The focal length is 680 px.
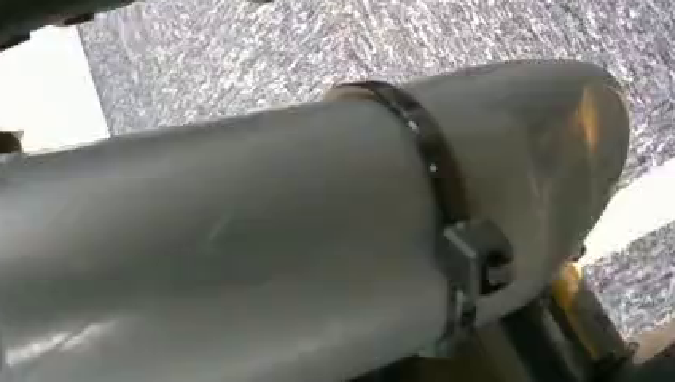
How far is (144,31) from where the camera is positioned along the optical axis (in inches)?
44.29

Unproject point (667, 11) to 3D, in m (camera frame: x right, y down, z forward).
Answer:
(0.268, -0.145, 0.527)

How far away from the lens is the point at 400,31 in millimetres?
732

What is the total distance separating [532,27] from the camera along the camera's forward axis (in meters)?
0.62

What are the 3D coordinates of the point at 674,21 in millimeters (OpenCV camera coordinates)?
(271, -136, 524)

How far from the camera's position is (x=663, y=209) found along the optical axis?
551mm

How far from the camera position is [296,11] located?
2.778 feet

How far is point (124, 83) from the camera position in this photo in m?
1.19

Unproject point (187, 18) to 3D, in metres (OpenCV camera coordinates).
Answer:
(-0.228, -0.263, 1.031)

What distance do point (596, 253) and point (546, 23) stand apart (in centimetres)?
21.2

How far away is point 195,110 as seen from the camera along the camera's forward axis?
1.03m

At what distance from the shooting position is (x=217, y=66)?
980 mm

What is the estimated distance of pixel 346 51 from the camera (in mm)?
792
